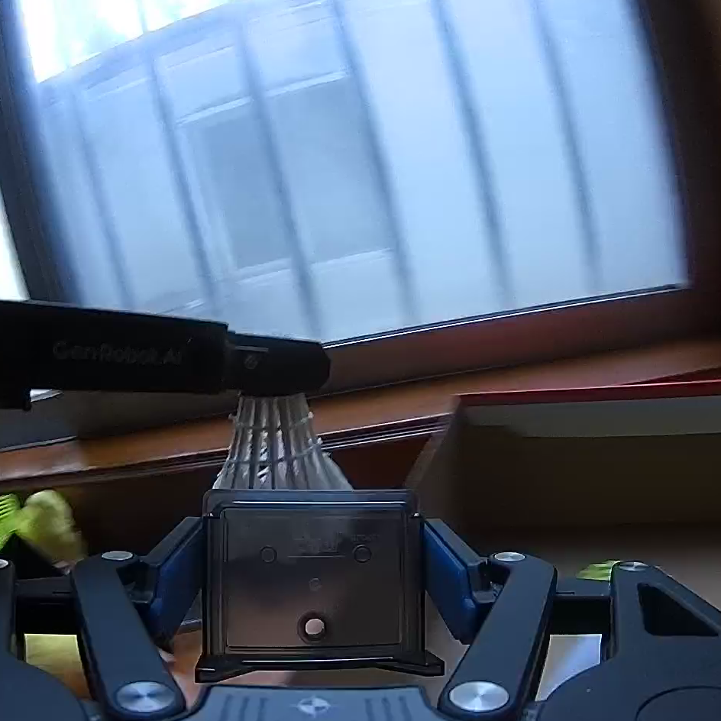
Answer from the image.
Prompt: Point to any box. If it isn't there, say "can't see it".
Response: [615, 459]

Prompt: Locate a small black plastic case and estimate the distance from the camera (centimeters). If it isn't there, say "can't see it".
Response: [315, 581], 11.2 cm

